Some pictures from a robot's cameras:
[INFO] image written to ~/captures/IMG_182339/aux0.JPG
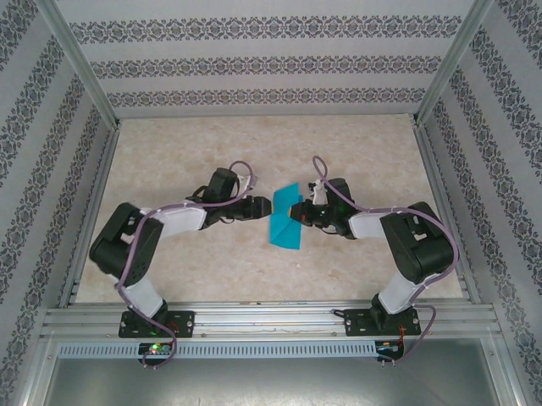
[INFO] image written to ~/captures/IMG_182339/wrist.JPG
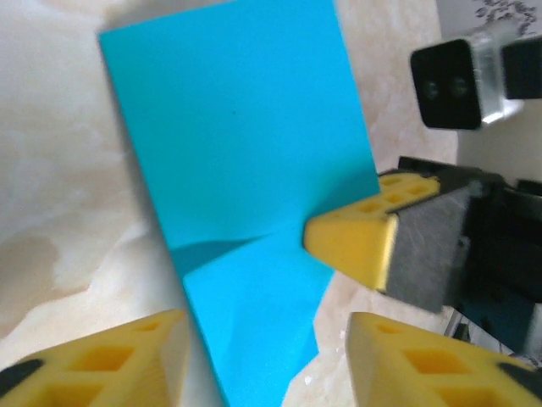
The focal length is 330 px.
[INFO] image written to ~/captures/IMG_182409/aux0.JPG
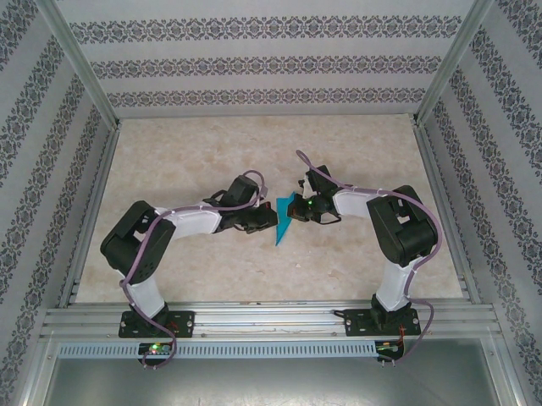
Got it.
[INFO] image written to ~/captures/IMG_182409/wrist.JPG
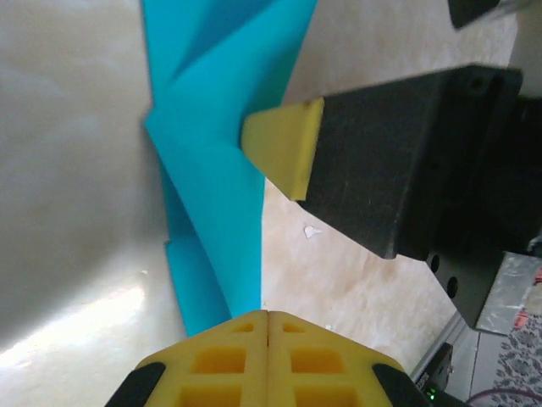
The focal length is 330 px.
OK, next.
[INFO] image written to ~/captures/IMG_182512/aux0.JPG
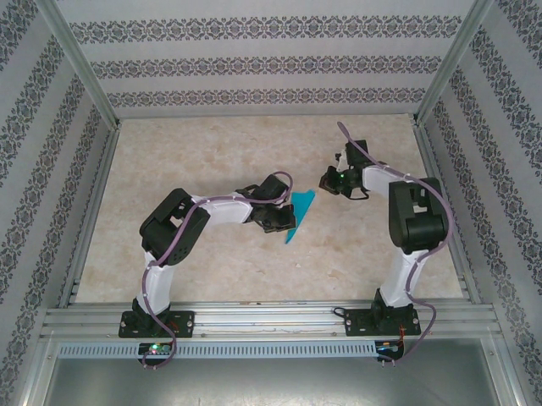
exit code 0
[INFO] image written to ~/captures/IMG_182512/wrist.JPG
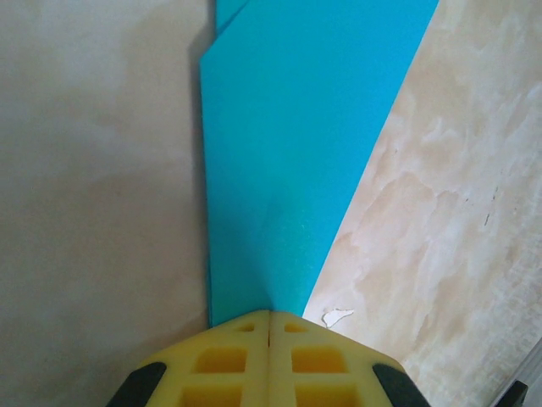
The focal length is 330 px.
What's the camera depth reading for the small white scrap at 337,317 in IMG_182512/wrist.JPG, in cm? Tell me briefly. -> Depth: 11.5 cm.
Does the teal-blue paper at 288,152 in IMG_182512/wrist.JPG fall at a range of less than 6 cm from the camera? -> Nope
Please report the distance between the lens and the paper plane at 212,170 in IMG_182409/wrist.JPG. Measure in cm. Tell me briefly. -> Approximately 12.4 cm.
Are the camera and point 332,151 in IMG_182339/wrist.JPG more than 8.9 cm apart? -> Yep
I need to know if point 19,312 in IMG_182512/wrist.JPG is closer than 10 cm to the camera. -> Yep
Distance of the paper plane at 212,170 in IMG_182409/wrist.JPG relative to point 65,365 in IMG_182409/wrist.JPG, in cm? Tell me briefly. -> Around 7.8 cm, point to point.
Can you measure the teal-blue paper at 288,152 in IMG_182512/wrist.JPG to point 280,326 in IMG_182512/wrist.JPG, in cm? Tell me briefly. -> 4.2 cm
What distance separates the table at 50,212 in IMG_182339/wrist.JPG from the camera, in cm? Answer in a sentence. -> The camera is 11.6 cm from the table at 50,212 in IMG_182339/wrist.JPG.
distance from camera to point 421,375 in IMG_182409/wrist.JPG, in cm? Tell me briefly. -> 37.9 cm, roughly.
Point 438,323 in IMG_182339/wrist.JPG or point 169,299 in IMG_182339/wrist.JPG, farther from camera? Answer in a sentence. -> It would be point 438,323 in IMG_182339/wrist.JPG.
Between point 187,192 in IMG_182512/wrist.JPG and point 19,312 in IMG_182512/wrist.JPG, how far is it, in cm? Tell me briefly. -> Best guess: 3.6 cm.
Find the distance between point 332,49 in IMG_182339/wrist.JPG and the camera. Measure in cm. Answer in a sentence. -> It's 14.2 cm away.
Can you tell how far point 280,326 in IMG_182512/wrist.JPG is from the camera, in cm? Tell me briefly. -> 8.1 cm.
